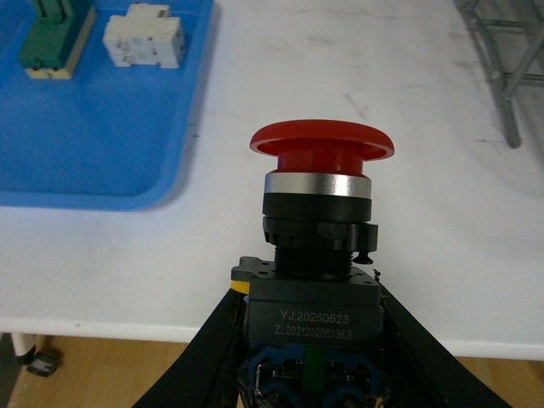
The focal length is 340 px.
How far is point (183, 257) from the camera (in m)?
0.293
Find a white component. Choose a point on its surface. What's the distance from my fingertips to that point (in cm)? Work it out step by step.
Where the fingertips would meet: pixel (301, 280), depth ≈ 10.2 cm
White component: pixel (146, 37), depth ≈ 37.3 cm
Ahead = object depth − fingertip depth = 37.3 − 10.2 = 27.1 cm
Right of the fingertips ≈ -14.7 cm
Down from the fingertips ≈ -21.1 cm
Straight-line distance = √(ahead² + right² + down²) = √(27.1² + (-14.7)² + (-21.1)²) = 37.4 cm
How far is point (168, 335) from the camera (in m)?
0.264
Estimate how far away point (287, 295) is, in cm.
7.7
